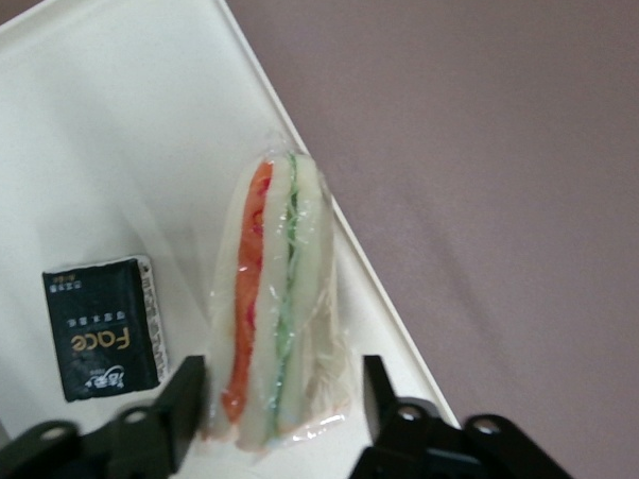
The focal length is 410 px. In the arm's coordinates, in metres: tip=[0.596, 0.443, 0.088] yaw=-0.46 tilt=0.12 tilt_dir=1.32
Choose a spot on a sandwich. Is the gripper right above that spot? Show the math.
Sandwich: at (277, 304)
Going straight down, the gripper lands at: (288, 364)
Error right in the picture ≈ -0.005 m
Error up in the picture ≈ 0.022 m
Picture right, in the arm's axes = (cos(yaw), sin(yaw)) = (cos(-0.46), sin(-0.46)) = (0.896, -0.444)
Picture up, in the arm's axes = (-sin(yaw), cos(yaw)) = (0.444, 0.896)
Move = error right × picture right + error up × picture up = -0.005 × (0.896, -0.444) + 0.022 × (0.444, 0.896) = (0.005, 0.022) m
Target = tip + move = (0.596, 0.443) + (0.005, 0.022) = (0.601, 0.465) m
Distance to move = √(0.005² + 0.022²) = 0.023 m
Lined up (within 0.02 m)? 0.023 ≥ 0.02, so no
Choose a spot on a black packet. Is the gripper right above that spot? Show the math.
Black packet: at (101, 329)
Going straight down, the gripper lands at: (288, 364)
Error right in the picture ≈ -0.107 m
Error up in the picture ≈ 0.000 m
Picture right, in the arm's axes = (cos(yaw), sin(yaw)) = (cos(-0.46), sin(-0.46)) = (0.896, -0.444)
Picture up, in the arm's axes = (-sin(yaw), cos(yaw)) = (0.444, 0.896)
Move = error right × picture right + error up × picture up = -0.107 × (0.896, -0.444) + 0.000 × (0.444, 0.896) = (-0.096, 0.048) m
Target = tip + move = (0.596, 0.443) + (-0.096, 0.048) = (0.500, 0.491) m
Distance to move = √((-0.096)² + 0.048²) = 0.107 m
Lined up (within 0.02 m)? 0.107 ≥ 0.02, so no
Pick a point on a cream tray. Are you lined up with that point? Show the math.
Cream tray: at (107, 154)
Going straight down, the gripper lands at: (288, 364)
Error right in the picture ≈ -0.115 m
Error up in the picture ≈ 0.100 m
Picture right, in the arm's axes = (cos(yaw), sin(yaw)) = (cos(-0.46), sin(-0.46)) = (0.896, -0.444)
Picture up, in the arm's axes = (-sin(yaw), cos(yaw)) = (0.444, 0.896)
Move = error right × picture right + error up × picture up = -0.115 × (0.896, -0.444) + 0.100 × (0.444, 0.896) = (-0.059, 0.141) m
Target = tip + move = (0.596, 0.443) + (-0.059, 0.141) = (0.537, 0.584) m
Distance to move = √((-0.059)² + 0.141²) = 0.153 m
Lined up (within 0.02 m)? 0.153 ≥ 0.02, so no
